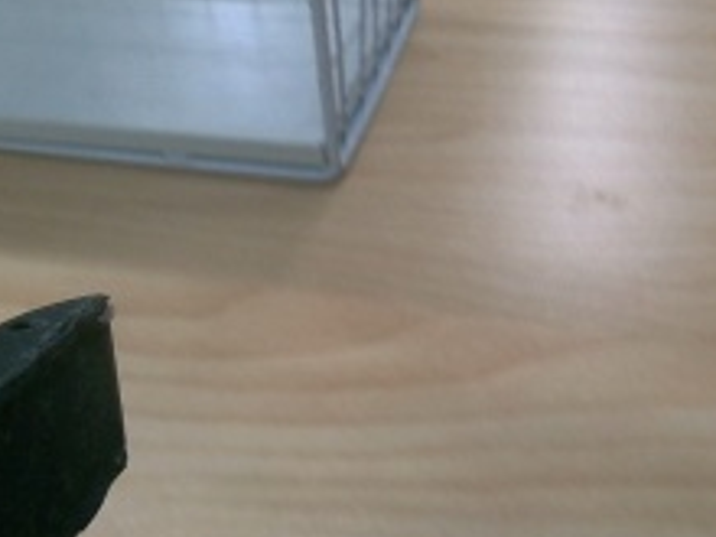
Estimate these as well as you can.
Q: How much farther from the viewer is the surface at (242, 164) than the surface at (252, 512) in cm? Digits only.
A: 8.9
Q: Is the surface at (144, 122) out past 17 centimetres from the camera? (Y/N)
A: Y
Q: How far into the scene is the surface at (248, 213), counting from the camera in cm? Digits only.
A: 25.3
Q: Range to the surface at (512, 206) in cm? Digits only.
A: 24.5
